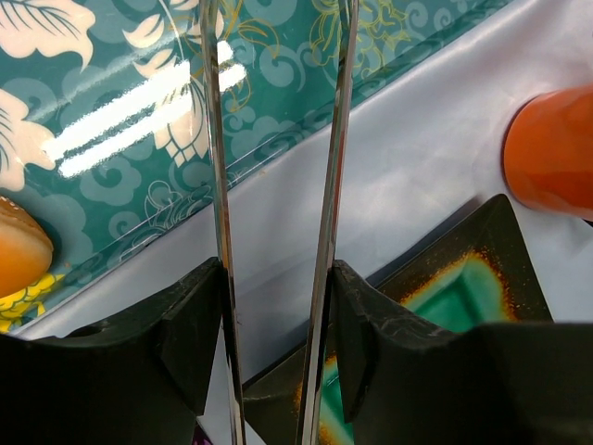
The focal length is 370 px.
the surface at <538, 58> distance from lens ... 24.2 cm
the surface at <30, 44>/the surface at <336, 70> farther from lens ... the surface at <336, 70>
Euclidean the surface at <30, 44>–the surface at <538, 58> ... 29.6 cm
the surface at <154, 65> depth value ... 17.7 cm
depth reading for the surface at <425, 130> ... 22.5 cm
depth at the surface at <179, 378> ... 9.1 cm
